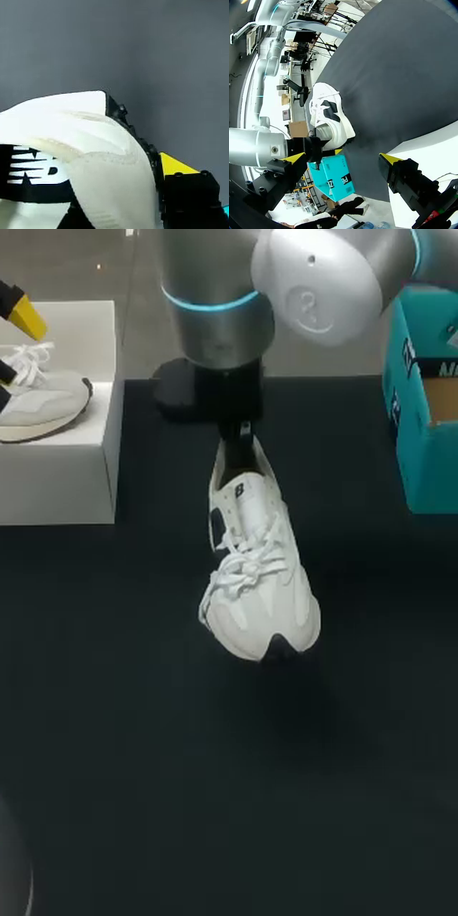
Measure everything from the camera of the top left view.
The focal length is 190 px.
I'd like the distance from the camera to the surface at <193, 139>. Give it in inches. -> 10.4 in
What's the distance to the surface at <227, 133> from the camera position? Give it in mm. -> 261 mm
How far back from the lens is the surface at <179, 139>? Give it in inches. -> 10.4 in
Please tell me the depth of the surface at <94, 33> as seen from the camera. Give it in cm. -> 22.9 cm
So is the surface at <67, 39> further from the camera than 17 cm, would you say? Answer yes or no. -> yes
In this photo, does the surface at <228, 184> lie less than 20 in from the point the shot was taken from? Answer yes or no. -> yes
